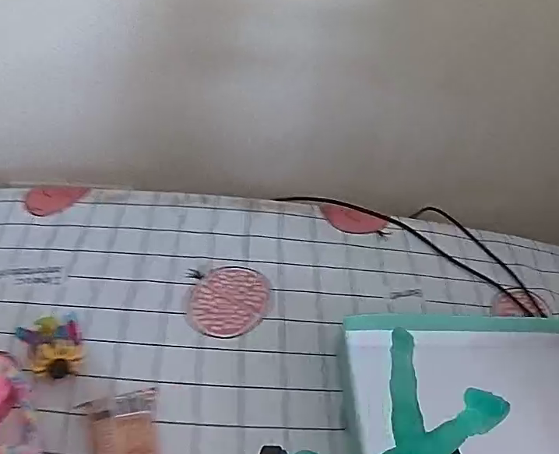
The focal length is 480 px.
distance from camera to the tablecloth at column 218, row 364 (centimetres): 31.5
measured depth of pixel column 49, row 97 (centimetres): 43.4
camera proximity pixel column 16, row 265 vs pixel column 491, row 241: pixel column 16, row 265
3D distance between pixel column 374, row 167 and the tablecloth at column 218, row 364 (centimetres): 28.0
